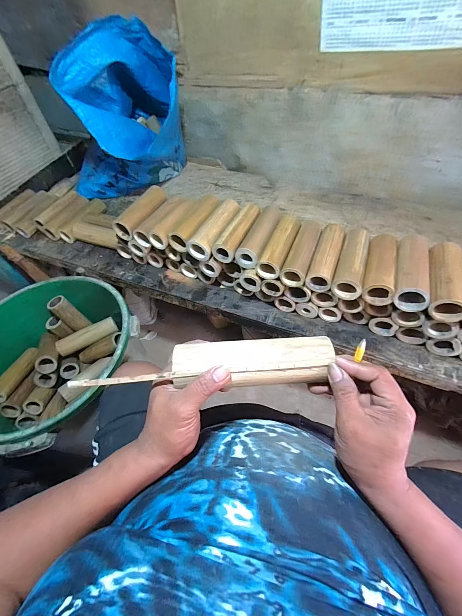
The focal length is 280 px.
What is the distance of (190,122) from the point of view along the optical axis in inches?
43.12

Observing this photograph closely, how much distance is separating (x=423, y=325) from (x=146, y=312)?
105.9cm

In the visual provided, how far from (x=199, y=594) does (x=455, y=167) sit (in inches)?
45.61

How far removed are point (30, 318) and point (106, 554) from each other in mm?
826

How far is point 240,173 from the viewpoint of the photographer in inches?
44.18

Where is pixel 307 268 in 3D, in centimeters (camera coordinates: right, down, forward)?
(16.1, -8.3, 57.8)

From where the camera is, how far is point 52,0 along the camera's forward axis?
1.01 meters

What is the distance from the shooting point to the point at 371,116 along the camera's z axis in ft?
2.77

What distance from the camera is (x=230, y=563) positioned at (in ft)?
0.73

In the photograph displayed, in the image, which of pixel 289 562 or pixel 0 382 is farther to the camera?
pixel 0 382

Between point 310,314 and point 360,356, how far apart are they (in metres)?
0.36

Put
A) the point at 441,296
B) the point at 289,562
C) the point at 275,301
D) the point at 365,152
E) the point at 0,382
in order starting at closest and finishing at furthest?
1. the point at 289,562
2. the point at 441,296
3. the point at 275,301
4. the point at 0,382
5. the point at 365,152

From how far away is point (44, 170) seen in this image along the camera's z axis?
3.573ft

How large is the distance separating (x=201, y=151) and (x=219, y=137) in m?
0.10

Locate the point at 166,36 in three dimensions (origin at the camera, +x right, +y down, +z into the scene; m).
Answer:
(-0.219, -0.920, 0.936)

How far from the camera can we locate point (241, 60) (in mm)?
942

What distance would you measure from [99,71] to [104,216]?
1.247 feet

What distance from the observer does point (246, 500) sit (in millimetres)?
264

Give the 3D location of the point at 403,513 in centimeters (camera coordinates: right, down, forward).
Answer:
(16.0, 19.0, 25.6)

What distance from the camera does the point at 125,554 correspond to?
22.1cm

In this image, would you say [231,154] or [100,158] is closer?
[100,158]

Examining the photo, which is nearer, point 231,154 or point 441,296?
point 441,296

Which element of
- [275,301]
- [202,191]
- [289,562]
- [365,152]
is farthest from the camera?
[202,191]
